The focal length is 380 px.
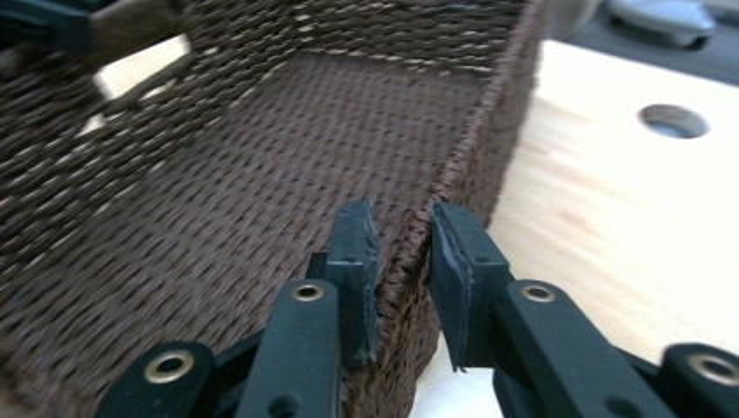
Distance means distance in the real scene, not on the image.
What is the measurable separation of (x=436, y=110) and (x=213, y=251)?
206mm

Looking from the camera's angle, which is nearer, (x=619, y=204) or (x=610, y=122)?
(x=619, y=204)

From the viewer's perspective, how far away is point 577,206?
0.264m

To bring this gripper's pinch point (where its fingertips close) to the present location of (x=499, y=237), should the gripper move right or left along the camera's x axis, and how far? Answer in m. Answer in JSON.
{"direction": "right", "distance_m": 0.078}

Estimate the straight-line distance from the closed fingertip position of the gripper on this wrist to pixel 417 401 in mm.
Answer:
117

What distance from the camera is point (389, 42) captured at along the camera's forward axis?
373mm

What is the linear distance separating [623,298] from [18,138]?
38.0cm

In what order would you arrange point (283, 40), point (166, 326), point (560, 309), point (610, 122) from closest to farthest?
point (560, 309) → point (166, 326) → point (610, 122) → point (283, 40)

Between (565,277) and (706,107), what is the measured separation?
0.792 feet

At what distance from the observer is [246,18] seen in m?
0.356

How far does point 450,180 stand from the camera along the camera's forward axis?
0.123 meters

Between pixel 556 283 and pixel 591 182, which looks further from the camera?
pixel 591 182

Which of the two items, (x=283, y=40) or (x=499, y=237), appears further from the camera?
(x=283, y=40)

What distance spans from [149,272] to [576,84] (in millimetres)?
399

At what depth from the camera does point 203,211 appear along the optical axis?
271 millimetres

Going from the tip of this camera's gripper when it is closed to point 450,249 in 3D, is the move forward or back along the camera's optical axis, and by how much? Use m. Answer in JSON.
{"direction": "back", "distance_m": 0.026}

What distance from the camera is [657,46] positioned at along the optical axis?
1529mm

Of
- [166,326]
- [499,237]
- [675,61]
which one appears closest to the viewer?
[166,326]

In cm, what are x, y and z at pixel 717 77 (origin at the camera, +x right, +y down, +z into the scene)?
(125.2, -47.2, 135.5)

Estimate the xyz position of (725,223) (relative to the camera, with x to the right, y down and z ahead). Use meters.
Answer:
(0.233, 0.010, 0.245)

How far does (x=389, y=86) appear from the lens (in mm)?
351

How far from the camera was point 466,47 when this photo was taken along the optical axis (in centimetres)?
33.8

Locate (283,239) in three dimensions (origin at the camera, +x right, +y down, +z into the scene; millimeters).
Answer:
(-55, 20, 246)

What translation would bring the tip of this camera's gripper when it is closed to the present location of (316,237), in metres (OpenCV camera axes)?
(-0.042, 0.012, 0.131)

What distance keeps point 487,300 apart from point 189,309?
0.647 ft

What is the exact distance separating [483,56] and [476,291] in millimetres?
313

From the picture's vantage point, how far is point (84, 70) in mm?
257
